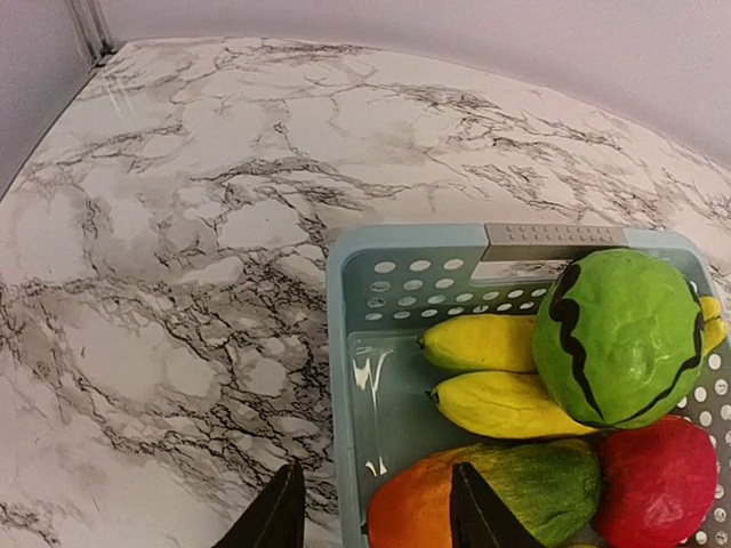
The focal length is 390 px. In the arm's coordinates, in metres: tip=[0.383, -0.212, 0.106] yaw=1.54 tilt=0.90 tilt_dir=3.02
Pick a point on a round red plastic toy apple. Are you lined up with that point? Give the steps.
Round red plastic toy apple: at (658, 467)
Where the gripper would land if lowered straight down: (355, 472)
Error right in the image ≈ 0.135 m
Error up in the image ≈ -0.014 m
Image right, in the arm's axes = (cos(yaw), sin(yaw)) = (cos(1.54), sin(1.54)) = (0.031, 1.000)
Image up, in the arm's axes = (-sin(yaw), cos(yaw)) = (-1.000, 0.031)
Move = error right × image right + error up × image up = 0.135 × (0.031, 1.000) + (-0.014) × (-1.000, 0.031) = (0.018, 0.135) m
New position = tip + move = (0.383, -0.212) + (0.018, 0.135) = (0.401, -0.077) m
Distance to move = √(0.018² + 0.135²) = 0.136 m
Lined up (within 0.02 m)? 0.136 ≥ 0.02, so no
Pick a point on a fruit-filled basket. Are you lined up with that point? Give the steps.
Fruit-filled basket: at (404, 279)
Where the gripper would land if lowered straight down: (355, 472)
Error right in the image ≈ 0.017 m
Error up in the image ≈ 0.082 m
Image right, in the arm's axes = (cos(yaw), sin(yaw)) = (cos(1.54), sin(1.54)) = (0.031, 1.000)
Image up, in the arm's axes = (-sin(yaw), cos(yaw)) = (-1.000, 0.031)
Move = error right × image right + error up × image up = 0.017 × (0.031, 1.000) + 0.082 × (-1.000, 0.031) = (-0.081, 0.020) m
New position = tip + move = (0.383, -0.212) + (-0.081, 0.020) = (0.302, -0.192) m
Distance to move = √((-0.081)² + 0.020²) = 0.083 m
Lined up (within 0.02 m)? 0.083 ≥ 0.02, so no
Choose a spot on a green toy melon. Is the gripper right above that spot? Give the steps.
Green toy melon: at (618, 339)
Where the gripper would land if lowered straight down: (355, 472)
Error right in the image ≈ 0.086 m
Error up in the image ≈ 0.040 m
Image right, in the arm's axes = (cos(yaw), sin(yaw)) = (cos(1.54), sin(1.54)) = (0.031, 1.000)
Image up, in the arm's axes = (-sin(yaw), cos(yaw)) = (-1.000, 0.031)
Move = error right × image right + error up × image up = 0.086 × (0.031, 1.000) + 0.040 × (-1.000, 0.031) = (-0.037, 0.087) m
New position = tip + move = (0.383, -0.212) + (-0.037, 0.087) = (0.346, -0.125) m
Distance to move = √((-0.037)² + 0.087²) = 0.095 m
Lined up (within 0.02 m)? 0.095 ≥ 0.02, so no
